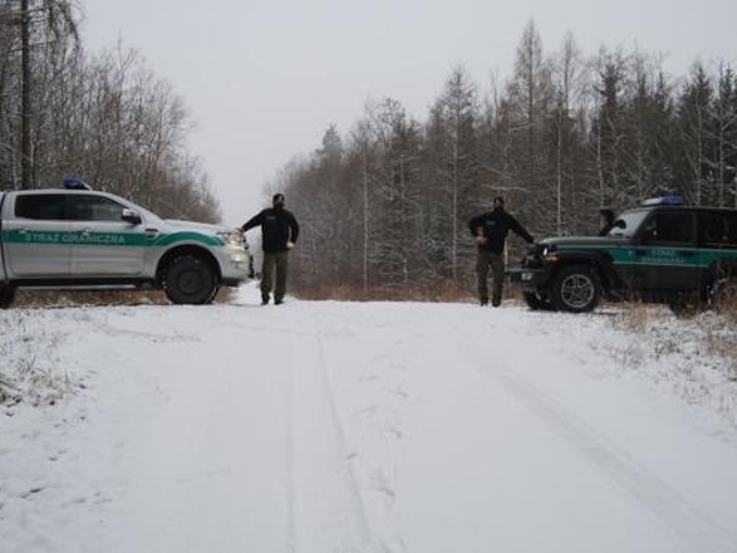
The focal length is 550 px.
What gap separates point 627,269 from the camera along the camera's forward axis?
9467 mm

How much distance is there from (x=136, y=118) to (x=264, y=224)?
63.5 feet

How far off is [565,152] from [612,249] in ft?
62.5

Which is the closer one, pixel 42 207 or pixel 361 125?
pixel 42 207

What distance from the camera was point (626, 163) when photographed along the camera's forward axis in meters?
28.1

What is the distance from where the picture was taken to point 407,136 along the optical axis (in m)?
33.5

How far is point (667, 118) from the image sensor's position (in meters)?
31.3

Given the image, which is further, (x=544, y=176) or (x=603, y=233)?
(x=544, y=176)

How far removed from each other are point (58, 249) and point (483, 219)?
293 inches

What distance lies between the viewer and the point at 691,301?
9.45m

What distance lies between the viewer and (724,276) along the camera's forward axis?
30.4ft

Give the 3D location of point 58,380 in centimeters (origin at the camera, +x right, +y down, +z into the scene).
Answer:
(-258, 87, 460)

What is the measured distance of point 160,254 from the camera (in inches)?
358

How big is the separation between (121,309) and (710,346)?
7.81m

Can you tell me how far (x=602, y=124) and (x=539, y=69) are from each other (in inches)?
234

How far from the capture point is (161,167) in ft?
108

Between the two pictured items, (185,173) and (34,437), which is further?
(185,173)

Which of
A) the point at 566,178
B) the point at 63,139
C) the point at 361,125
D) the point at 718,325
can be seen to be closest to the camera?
the point at 718,325

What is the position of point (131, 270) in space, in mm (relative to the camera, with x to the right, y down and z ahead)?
(-3853, -97, 8979)

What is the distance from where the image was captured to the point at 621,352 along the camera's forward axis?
6035mm

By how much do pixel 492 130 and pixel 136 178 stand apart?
20085mm

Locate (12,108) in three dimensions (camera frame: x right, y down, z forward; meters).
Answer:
(-11.04, -5.22, 17.11)

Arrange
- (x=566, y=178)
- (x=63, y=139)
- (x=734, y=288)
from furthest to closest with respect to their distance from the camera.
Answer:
(x=566, y=178)
(x=63, y=139)
(x=734, y=288)
